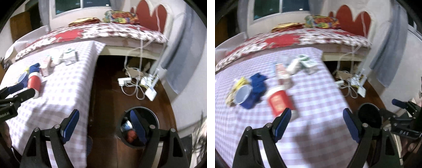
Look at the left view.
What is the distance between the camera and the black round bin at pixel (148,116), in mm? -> Depth: 413 millimeters.
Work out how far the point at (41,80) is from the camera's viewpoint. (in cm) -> The depth is 27.8 centimeters.
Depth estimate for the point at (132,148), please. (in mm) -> 449 millimeters from the camera.
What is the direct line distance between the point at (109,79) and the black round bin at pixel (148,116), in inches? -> The distance is about 22.9 inches.
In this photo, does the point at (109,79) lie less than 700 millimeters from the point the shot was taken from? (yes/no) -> no
